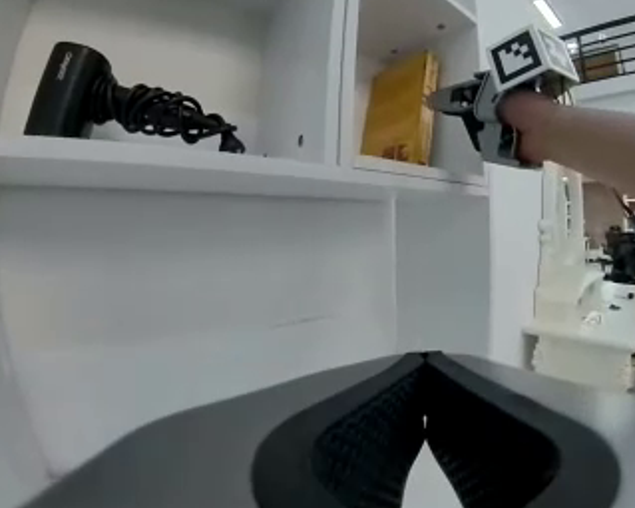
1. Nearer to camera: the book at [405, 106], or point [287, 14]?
point [287, 14]
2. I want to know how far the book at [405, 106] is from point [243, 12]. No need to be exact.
13 inches
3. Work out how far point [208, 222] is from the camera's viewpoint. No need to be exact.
19 inches
